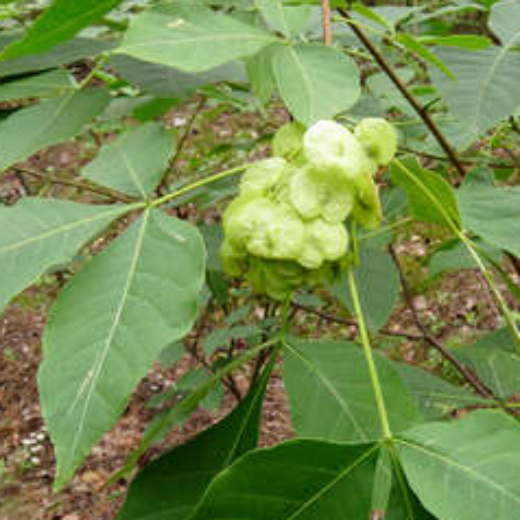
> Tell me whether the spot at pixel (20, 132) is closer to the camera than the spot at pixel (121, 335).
Nope.
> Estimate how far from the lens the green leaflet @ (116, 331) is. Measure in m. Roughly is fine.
Its depth is about 0.22 m.
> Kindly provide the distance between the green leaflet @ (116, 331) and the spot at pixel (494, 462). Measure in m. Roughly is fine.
roughly 0.12 m
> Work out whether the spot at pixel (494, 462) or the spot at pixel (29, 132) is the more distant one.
My answer is the spot at pixel (29, 132).
